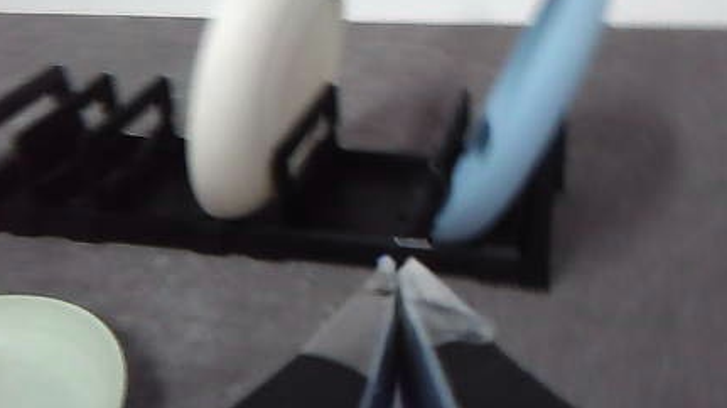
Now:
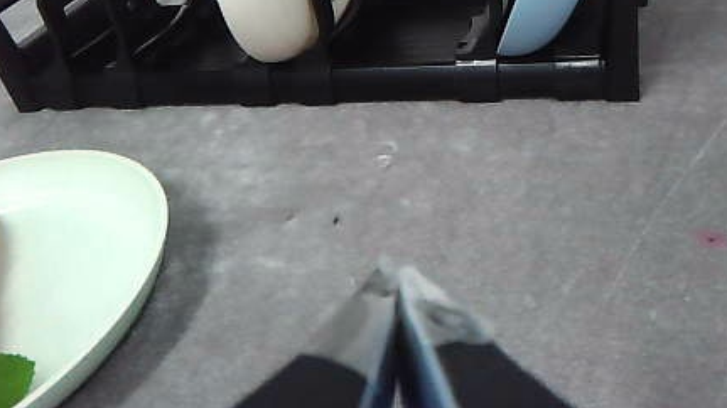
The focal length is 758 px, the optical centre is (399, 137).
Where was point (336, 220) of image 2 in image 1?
hidden
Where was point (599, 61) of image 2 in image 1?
[517, 252]
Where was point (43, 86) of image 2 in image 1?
[4, 211]
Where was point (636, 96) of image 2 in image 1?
[545, 286]
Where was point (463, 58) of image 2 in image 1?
[401, 235]
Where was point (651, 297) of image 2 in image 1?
out of view
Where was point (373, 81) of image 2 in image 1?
[319, 245]
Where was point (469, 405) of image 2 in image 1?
on the gripper
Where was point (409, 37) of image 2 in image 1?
[353, 199]
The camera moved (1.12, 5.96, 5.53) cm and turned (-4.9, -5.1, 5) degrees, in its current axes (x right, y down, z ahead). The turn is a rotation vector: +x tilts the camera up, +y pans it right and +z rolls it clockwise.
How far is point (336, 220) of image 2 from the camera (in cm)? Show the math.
In image 1: hidden, so can't triangulate
Depth ≈ 35.0 cm
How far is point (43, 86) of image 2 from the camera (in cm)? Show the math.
In image 1: (4, 211)
Lens distortion: small
With the camera's turn undone = (4, 211) rotated by (4.9, 5.1, -5) degrees = (93, 174)
Parallax in y = 174 - 86 = 88 px
Pixels from centre = 174 - 137 = 37 px
Depth = (focal length × move down - pixels from centre × move ahead) / parallax = (758 × 5.96 - 37 × 5.53) / 88 = (4517.68 - 204.61) / 88 = 4313.07 / 88 = 49.0 cm
